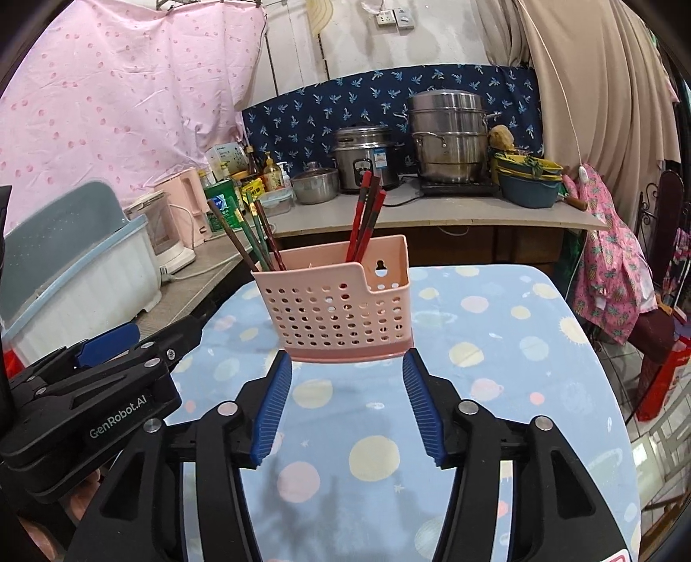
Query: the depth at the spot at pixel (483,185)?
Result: Close to 76.5 cm.
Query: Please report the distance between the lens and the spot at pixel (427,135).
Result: I'd estimate 72.7 cm.
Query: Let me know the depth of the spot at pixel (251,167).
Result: Looks like 109.2 cm.
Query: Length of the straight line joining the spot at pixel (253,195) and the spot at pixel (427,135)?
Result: My estimate is 73.3 cm.
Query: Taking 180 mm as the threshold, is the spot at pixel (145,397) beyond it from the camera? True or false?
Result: False.
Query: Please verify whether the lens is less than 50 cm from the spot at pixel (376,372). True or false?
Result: True.
